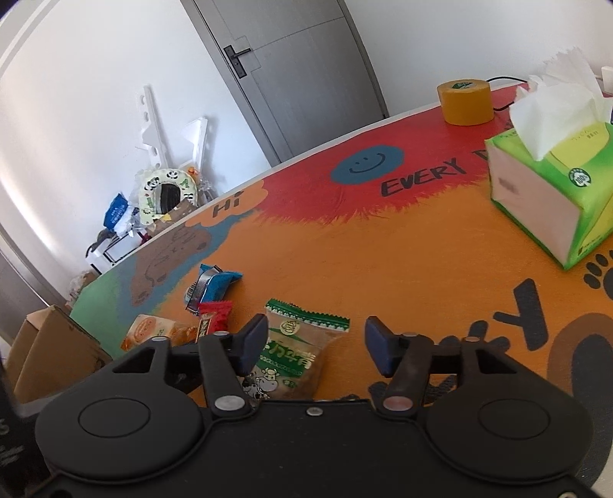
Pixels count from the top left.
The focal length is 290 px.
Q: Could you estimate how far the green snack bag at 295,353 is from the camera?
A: 16.1cm
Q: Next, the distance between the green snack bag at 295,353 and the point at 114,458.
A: 13.3cm
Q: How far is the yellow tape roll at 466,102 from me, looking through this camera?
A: 29.7cm
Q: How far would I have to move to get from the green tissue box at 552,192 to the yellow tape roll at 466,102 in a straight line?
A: 24.6cm
